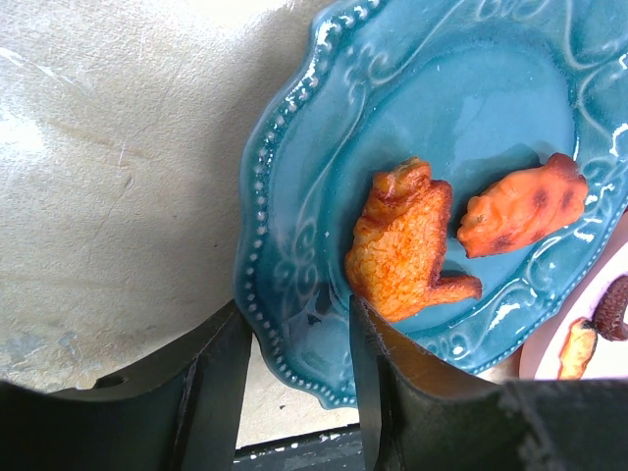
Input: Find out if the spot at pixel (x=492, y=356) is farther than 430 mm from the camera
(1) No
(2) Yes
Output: (1)
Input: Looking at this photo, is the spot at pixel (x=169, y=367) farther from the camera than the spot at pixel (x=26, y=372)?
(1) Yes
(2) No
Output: (2)
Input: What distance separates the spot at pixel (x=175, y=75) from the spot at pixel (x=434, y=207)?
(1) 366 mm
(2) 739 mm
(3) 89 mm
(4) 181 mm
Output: (3)
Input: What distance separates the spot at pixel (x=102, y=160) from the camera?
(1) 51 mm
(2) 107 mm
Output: (2)
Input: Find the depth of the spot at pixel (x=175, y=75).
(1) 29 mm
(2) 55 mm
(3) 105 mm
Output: (3)
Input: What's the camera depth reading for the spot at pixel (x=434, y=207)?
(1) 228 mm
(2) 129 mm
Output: (2)
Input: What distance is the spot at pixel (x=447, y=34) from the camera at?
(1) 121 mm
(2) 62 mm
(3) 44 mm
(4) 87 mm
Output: (1)
